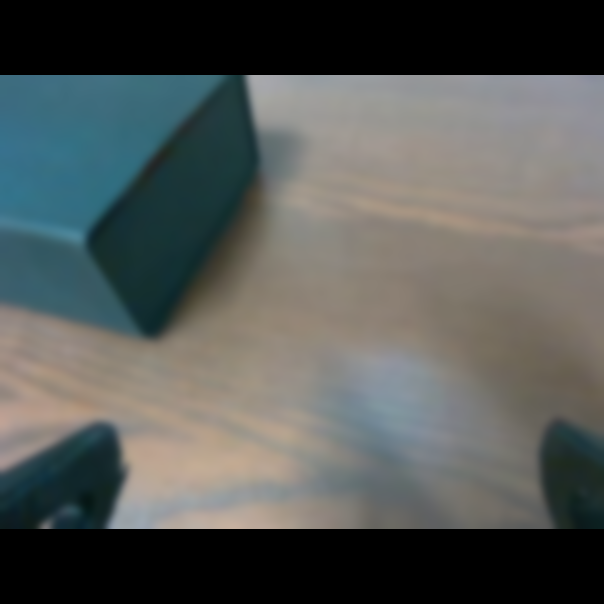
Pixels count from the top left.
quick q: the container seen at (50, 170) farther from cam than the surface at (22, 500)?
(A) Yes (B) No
(A) Yes
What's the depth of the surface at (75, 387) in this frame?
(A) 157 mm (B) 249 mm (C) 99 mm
(B) 249 mm
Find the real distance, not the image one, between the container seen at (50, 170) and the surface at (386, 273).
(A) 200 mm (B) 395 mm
(A) 200 mm
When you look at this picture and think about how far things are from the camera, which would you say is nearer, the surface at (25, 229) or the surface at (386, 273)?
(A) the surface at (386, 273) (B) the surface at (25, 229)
(B) the surface at (25, 229)
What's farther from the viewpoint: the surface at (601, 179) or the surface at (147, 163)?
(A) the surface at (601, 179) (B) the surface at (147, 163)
(A) the surface at (601, 179)
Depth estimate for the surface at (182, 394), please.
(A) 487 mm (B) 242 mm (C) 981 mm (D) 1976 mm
(B) 242 mm
